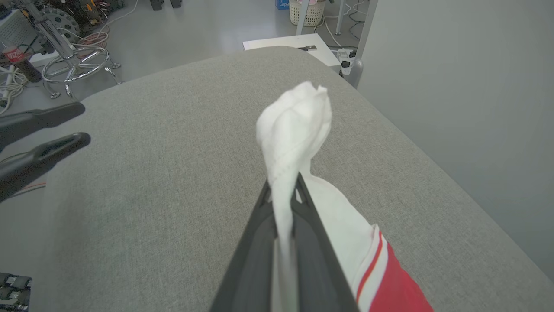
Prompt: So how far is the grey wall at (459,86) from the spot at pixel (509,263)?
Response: 32.2 cm

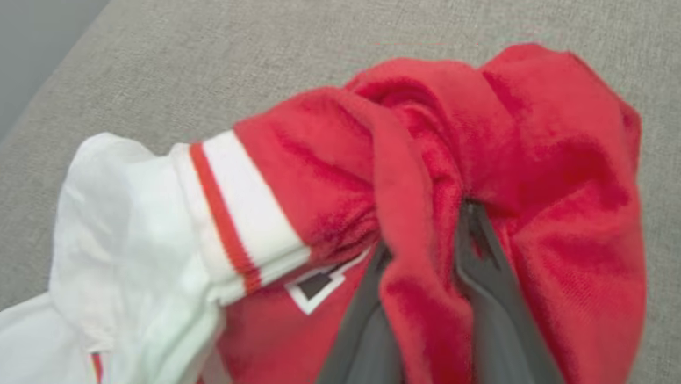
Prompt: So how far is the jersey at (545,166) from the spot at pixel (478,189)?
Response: 1.6 cm

